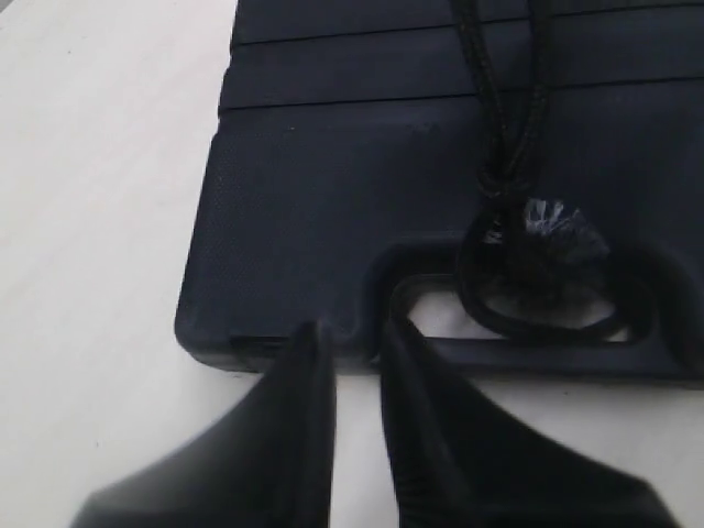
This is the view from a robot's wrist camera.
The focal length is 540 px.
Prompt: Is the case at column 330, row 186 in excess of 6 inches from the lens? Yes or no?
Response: Yes

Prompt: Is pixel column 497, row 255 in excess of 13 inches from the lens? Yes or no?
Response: No

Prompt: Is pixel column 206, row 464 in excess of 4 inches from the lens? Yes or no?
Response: No

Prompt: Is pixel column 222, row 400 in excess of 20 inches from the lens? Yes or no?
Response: No

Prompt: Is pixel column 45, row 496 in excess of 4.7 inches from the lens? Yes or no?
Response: Yes

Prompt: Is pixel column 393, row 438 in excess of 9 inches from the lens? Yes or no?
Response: No

